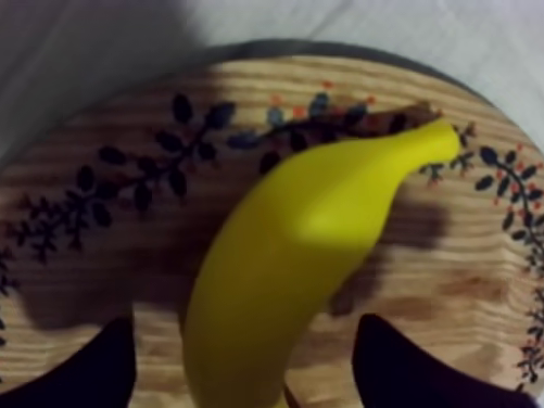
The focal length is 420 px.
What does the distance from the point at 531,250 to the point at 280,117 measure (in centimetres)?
12.3

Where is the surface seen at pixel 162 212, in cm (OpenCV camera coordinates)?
(-3.3, 0.2, 12.5)

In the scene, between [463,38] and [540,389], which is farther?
[540,389]

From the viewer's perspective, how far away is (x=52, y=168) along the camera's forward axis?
0.365ft

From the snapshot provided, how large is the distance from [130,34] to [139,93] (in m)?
0.022

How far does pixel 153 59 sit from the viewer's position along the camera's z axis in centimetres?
11.7

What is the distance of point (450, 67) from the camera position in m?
0.132

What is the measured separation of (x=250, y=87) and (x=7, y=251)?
0.312ft

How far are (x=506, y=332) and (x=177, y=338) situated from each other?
152 mm

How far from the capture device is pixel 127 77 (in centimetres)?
11.7

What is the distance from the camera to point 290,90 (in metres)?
0.115

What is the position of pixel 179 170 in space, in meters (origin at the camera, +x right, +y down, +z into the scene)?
(-0.027, -0.010, 0.120)

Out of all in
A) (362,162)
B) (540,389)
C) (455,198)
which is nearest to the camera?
(362,162)

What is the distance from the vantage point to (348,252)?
0.344 ft

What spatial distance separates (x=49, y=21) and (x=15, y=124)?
0.035m

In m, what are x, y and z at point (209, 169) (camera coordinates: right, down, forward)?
(-0.018, -0.010, 0.121)

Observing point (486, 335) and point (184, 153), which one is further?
point (486, 335)

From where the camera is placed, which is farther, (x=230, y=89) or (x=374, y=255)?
(x=374, y=255)

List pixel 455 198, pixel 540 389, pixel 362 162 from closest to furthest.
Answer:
pixel 362 162, pixel 455 198, pixel 540 389

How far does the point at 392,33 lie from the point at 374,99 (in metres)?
0.027

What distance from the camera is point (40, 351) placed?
5.50 inches

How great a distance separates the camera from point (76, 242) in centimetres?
12.3

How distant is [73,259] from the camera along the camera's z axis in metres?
0.126
